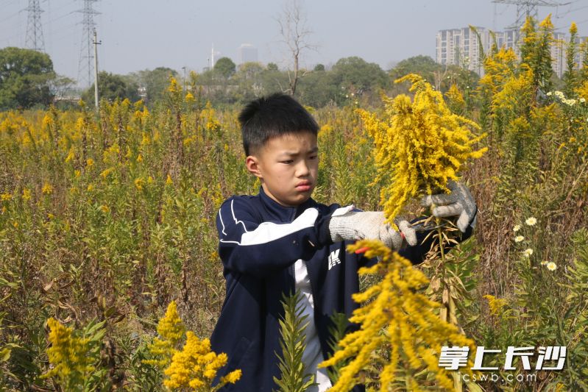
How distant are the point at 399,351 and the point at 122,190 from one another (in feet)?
12.4

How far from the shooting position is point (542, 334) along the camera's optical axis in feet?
6.94

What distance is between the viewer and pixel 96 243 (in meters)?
3.37

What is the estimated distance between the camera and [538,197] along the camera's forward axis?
10.5 feet

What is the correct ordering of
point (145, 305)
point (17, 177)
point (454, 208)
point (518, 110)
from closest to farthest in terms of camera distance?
point (454, 208), point (145, 305), point (518, 110), point (17, 177)

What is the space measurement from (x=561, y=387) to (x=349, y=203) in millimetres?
1937

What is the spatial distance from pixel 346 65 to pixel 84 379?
41.7m

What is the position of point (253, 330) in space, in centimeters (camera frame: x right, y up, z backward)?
(-15, -49, -186)

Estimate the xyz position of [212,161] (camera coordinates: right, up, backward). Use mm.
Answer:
(-822, 348, -5203)

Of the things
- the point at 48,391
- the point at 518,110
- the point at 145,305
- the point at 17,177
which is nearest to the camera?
the point at 48,391

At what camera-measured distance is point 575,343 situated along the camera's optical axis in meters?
2.14

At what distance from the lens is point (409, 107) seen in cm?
133

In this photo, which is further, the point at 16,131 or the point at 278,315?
the point at 16,131

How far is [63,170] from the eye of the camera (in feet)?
19.3

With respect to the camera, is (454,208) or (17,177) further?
(17,177)

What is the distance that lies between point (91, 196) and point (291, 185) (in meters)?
2.78

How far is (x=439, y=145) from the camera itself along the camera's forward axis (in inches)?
53.1

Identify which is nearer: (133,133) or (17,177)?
(17,177)

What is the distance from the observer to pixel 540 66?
453 cm

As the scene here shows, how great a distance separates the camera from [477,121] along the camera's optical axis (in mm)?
5566

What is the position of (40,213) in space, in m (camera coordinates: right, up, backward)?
(-2.17, -0.15, -4.42)

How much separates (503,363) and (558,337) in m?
0.26

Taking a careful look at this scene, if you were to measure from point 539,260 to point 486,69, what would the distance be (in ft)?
10.4
